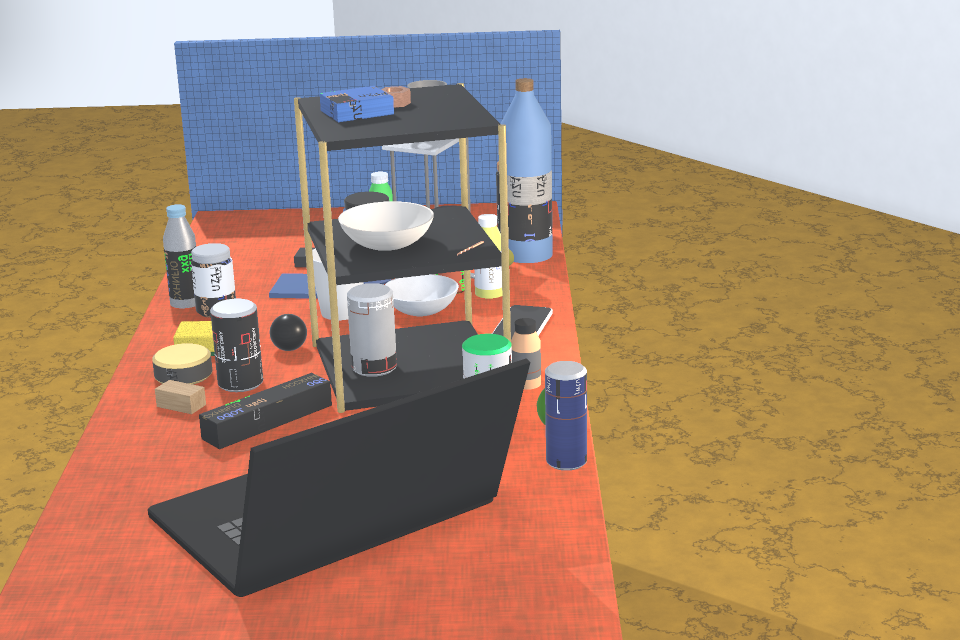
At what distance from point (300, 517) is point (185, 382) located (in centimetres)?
61.2

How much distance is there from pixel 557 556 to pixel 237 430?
1.709ft

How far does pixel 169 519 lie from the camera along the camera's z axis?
190.9 centimetres

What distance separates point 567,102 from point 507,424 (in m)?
4.658

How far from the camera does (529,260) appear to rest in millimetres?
2726

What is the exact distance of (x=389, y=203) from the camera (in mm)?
2289

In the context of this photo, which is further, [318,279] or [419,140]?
[318,279]

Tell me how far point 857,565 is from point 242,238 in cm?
142.1

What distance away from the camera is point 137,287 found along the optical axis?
190.91 inches

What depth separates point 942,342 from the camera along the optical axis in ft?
14.047

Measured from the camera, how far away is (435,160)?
260.1 centimetres

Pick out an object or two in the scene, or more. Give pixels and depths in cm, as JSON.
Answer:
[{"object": "jar", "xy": [212, 276], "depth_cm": 250.4}, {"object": "bottle", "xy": [528, 349], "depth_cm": 222.6}]

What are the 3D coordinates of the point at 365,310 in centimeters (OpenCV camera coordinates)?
(-16.2, -1.3, 223.4)

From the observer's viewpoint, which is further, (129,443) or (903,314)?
(903,314)

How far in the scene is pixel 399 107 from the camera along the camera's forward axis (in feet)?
7.239

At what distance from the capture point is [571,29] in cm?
626.5

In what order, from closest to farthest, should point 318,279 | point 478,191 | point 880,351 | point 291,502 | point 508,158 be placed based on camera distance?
point 291,502, point 318,279, point 508,158, point 478,191, point 880,351

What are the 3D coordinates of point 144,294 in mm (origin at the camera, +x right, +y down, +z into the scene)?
(-1019, -77, 4792)
